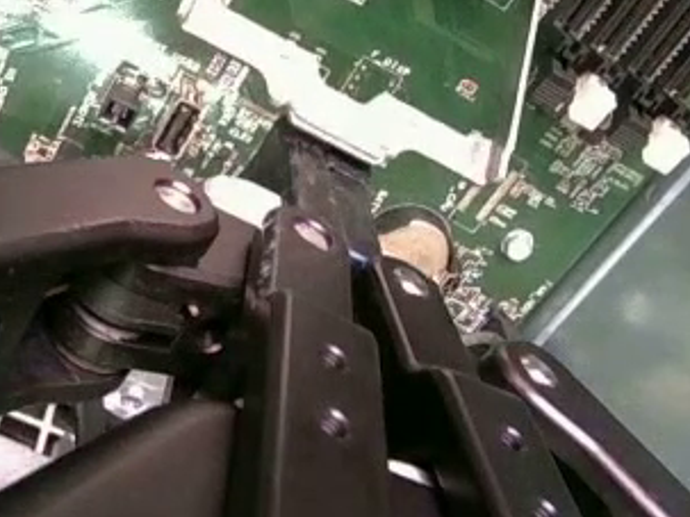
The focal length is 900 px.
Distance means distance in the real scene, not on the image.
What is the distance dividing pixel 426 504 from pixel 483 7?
12.9 centimetres

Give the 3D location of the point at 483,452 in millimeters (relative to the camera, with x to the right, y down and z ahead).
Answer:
(14, 20, 94)

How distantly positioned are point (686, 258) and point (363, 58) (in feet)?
0.272

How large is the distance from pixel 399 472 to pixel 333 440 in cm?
2.0

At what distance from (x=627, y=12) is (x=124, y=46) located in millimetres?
107

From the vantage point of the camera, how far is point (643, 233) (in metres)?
0.220

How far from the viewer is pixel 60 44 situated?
190 mm

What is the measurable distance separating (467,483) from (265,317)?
1.08 inches

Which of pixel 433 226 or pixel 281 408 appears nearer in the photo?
pixel 281 408

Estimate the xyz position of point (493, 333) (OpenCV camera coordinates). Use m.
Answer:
(0.037, 0.019, 0.238)

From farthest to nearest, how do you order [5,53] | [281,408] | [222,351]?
[5,53] → [222,351] → [281,408]

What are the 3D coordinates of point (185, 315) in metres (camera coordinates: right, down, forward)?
(-0.021, 0.008, 0.120)

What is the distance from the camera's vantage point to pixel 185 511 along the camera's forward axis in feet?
0.245

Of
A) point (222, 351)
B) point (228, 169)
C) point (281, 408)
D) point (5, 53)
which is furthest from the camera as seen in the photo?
point (228, 169)

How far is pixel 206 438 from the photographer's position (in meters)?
0.084

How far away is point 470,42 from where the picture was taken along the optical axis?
199mm

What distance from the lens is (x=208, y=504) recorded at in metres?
0.077

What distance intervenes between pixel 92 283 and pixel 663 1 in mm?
143

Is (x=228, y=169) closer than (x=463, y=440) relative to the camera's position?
No

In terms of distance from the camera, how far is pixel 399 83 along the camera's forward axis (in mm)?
202

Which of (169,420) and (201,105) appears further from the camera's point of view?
(201,105)

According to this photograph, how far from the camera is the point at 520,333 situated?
23.9 centimetres

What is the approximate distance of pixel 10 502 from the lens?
6.7cm
